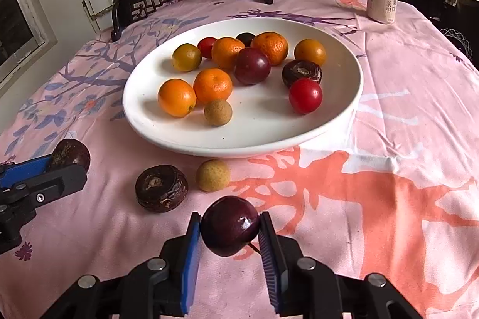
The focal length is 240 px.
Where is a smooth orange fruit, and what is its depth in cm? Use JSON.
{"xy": [176, 94], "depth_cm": 21.1}
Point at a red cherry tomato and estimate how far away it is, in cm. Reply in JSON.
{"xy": [304, 93], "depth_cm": 19.2}
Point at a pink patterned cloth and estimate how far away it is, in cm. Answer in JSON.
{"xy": [427, 200], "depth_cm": 13.6}
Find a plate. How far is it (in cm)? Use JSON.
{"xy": [264, 124], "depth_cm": 21.1}
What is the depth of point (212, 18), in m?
0.408
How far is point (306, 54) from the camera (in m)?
0.229
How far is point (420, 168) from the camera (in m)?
0.158
